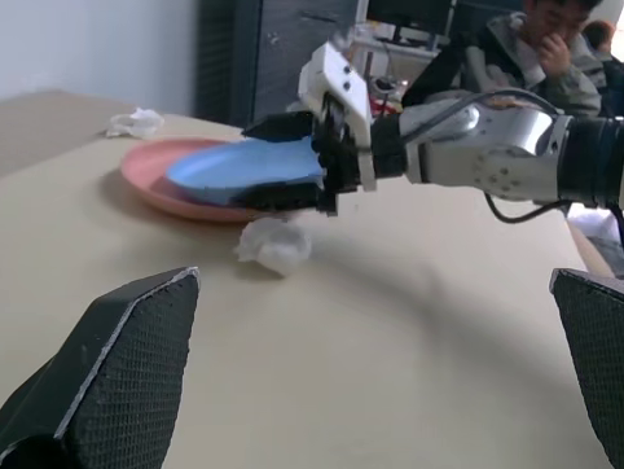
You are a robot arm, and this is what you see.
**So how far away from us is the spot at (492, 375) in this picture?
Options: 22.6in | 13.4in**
13.4in

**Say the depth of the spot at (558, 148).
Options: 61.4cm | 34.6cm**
34.6cm

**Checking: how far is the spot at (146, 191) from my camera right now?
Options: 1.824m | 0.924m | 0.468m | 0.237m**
0.468m

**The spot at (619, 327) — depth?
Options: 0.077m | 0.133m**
0.077m

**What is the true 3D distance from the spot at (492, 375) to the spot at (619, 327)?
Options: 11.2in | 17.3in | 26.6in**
11.2in

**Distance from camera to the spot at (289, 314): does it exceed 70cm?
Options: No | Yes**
No

